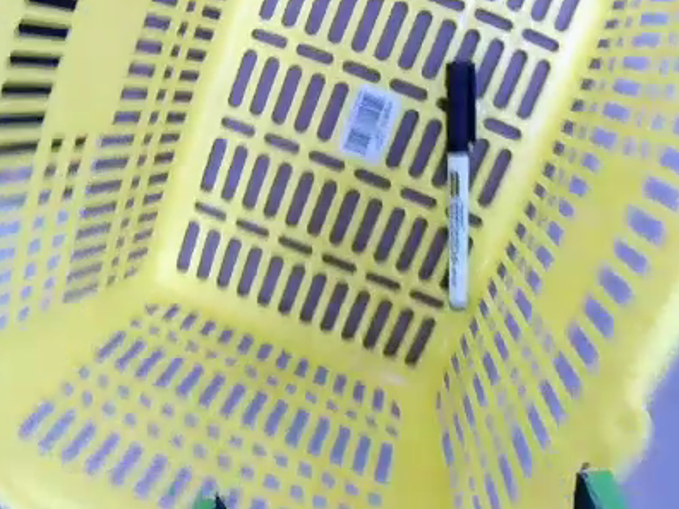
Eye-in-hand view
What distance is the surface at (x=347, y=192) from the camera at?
34.7cm
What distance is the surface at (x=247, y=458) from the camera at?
27.7cm
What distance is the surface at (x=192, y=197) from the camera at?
36.5cm
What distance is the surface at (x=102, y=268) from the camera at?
32.1cm
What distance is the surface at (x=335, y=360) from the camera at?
36.8cm
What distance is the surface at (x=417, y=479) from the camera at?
29.3cm
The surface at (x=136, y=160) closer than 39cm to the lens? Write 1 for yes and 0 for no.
1
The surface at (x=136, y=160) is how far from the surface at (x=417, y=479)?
21.7cm
